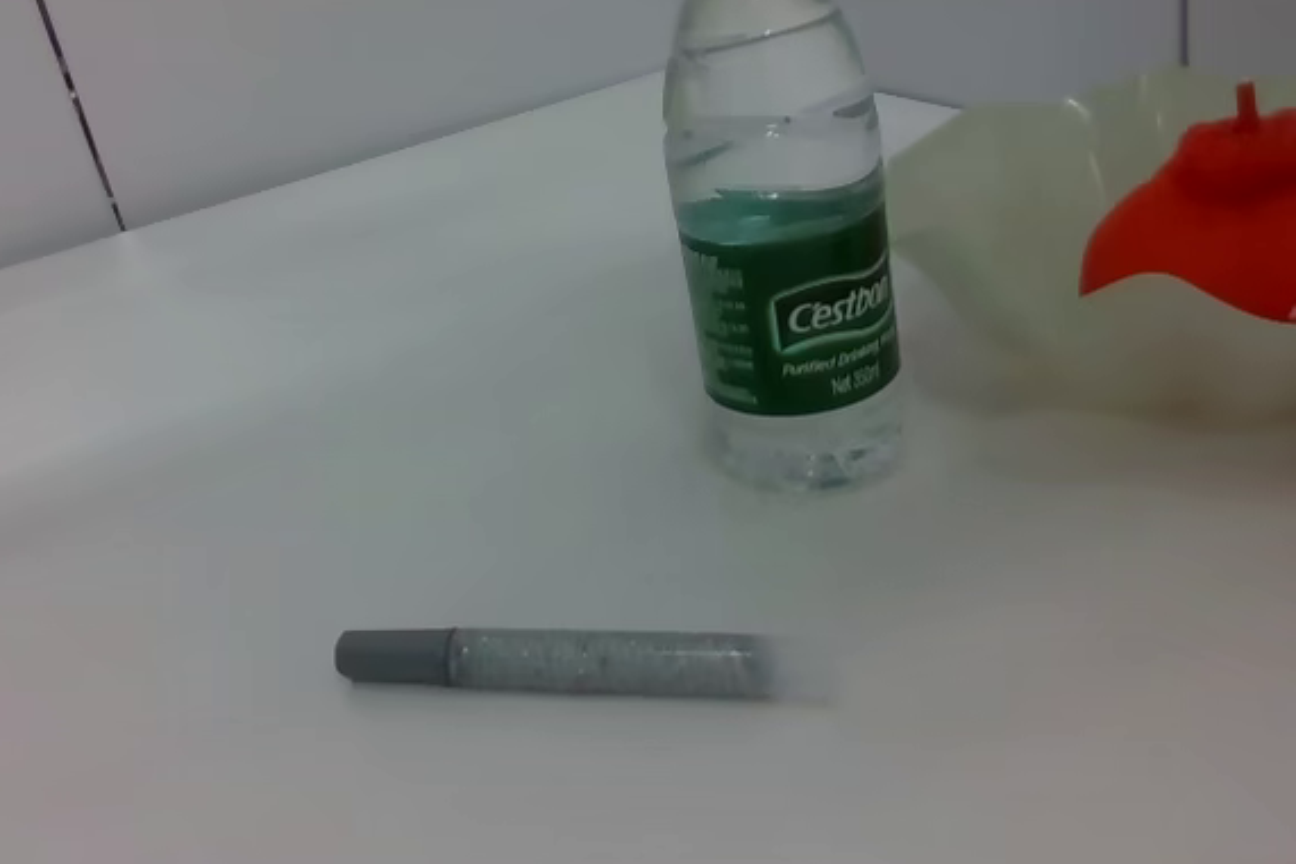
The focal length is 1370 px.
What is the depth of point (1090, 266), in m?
0.442
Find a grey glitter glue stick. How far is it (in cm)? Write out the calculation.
Location: (541, 661)
Edges: (336, 653), (808, 669)
Size in pixels = √((808 − 336)² + (669 − 653)²) = 472 px
Physical size ≈ 12.8 cm
Distance from the camera = focal length × physical size ÷ size in pixels = 1370 × 12.8 ÷ 472 = 37.2 cm
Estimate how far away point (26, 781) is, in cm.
36.4
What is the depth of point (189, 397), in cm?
57.8
